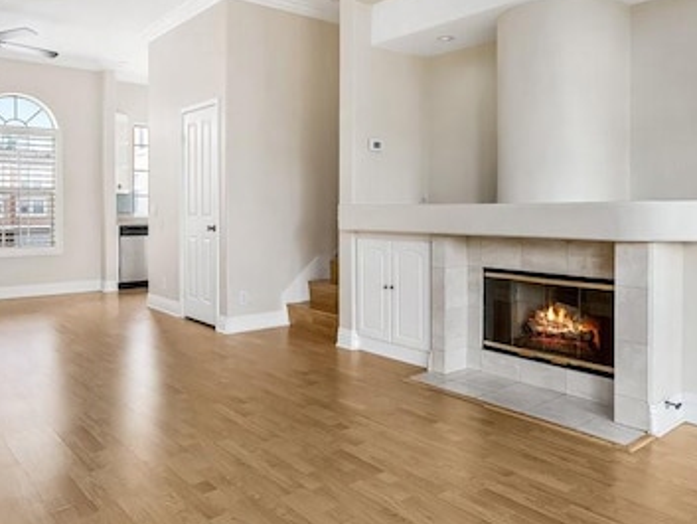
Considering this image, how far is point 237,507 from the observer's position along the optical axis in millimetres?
2405

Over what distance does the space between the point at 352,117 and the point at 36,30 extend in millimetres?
4420

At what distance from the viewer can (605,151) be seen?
383cm

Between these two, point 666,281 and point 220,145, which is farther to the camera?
point 220,145

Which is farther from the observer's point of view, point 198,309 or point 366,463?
point 198,309

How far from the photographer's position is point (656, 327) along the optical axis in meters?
3.14

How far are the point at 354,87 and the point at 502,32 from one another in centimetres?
138

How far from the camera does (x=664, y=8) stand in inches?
145

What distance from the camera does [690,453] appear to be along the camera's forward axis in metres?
2.90

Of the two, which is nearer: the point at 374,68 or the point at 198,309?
the point at 374,68

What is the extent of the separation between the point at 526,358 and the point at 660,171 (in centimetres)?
151

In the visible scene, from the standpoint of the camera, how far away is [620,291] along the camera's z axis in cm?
321

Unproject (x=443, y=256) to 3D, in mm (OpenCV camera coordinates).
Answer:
(680, -47, 4169)

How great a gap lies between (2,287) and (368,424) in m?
6.73

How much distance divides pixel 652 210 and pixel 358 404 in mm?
2008

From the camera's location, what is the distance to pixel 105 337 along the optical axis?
569 cm

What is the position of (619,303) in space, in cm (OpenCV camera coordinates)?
(150, 23, 322)

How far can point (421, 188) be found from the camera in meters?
5.59

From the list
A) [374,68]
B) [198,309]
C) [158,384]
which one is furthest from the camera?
[198,309]

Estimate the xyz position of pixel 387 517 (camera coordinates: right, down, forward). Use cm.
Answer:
(16, 98, 231)

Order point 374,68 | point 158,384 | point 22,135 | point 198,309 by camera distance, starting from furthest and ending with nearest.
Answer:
point 22,135 > point 198,309 > point 374,68 > point 158,384

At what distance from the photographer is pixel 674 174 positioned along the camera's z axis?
3678 mm

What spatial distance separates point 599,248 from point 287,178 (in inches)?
135
